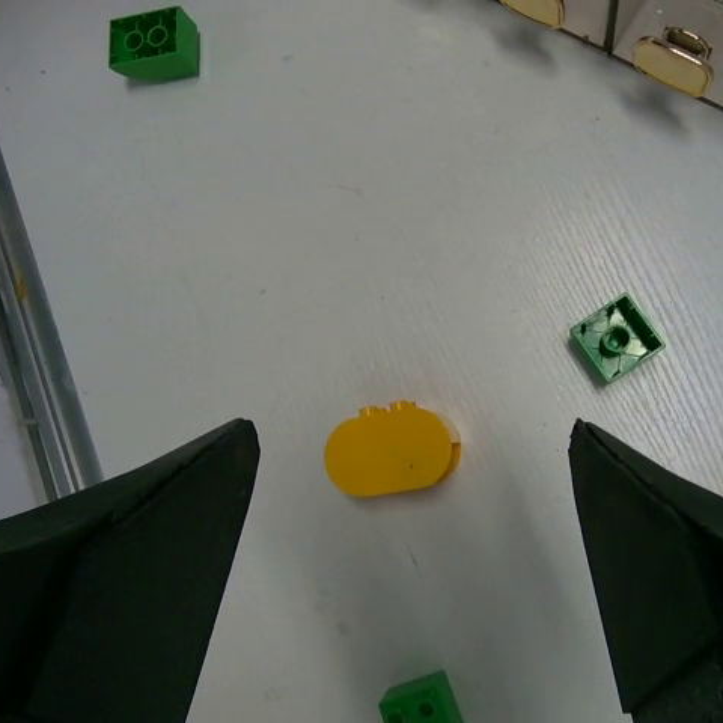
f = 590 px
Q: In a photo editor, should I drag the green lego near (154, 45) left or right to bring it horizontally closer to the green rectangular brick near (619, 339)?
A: right
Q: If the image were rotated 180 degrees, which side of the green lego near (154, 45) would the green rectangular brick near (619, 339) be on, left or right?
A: left
